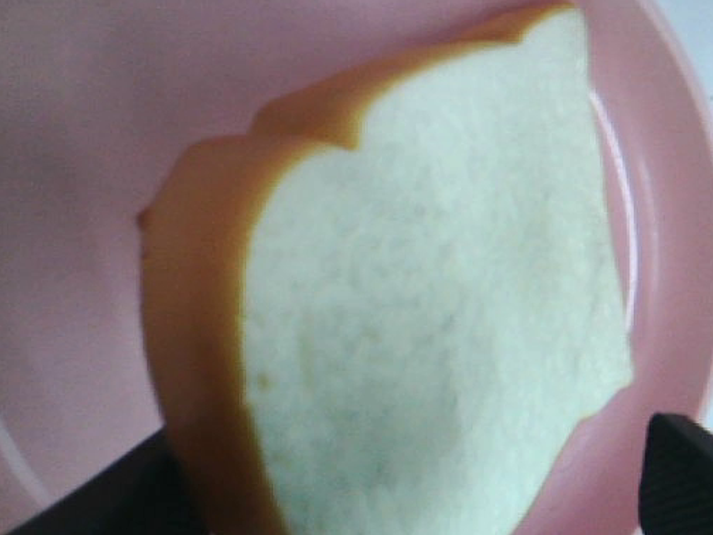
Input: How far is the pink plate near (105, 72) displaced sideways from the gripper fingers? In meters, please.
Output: 0.066 meters left
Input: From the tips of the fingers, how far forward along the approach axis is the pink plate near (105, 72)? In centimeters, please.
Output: 5.2 centimeters
